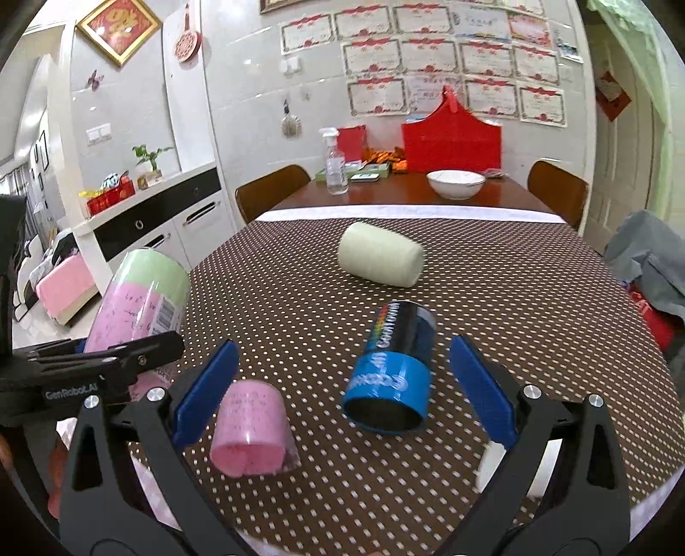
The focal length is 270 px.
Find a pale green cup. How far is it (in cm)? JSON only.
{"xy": [379, 259], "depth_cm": 34.8}
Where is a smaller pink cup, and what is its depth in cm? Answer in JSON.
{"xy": [250, 428], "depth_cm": 15.3}
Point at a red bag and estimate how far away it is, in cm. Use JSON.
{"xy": [451, 139], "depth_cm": 89.8}
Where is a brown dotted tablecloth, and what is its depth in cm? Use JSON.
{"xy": [492, 300], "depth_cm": 31.8}
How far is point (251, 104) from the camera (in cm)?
119.1
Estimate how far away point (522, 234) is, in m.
0.461
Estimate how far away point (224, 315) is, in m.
0.363
